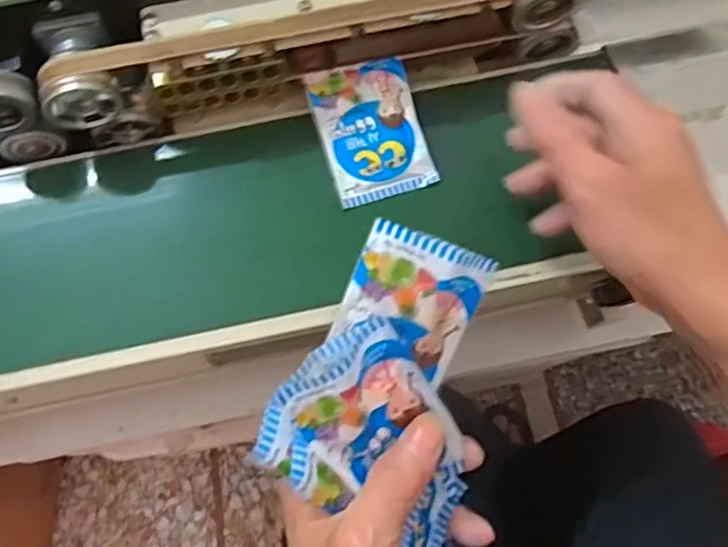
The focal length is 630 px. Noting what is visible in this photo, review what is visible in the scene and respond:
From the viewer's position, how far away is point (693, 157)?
338 mm

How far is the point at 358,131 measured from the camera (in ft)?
1.38

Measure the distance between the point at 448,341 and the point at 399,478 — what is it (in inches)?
2.61

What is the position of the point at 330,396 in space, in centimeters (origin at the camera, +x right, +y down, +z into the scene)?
(-1.8, 5.3, 29.5)

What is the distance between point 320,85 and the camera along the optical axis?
419 millimetres

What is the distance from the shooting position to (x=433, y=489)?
1.170 ft

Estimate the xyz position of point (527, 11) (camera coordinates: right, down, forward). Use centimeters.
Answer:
(10.4, -17.2, 41.3)

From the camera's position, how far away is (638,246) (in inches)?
12.64

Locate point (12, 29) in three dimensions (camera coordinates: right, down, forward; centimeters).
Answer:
(-22.2, -15.3, 35.4)

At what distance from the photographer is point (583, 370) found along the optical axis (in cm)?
125.1

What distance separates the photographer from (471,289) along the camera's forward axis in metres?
0.32

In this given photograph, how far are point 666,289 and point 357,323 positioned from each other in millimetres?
143

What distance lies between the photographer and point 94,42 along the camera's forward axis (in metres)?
0.37

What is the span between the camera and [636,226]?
0.32 metres
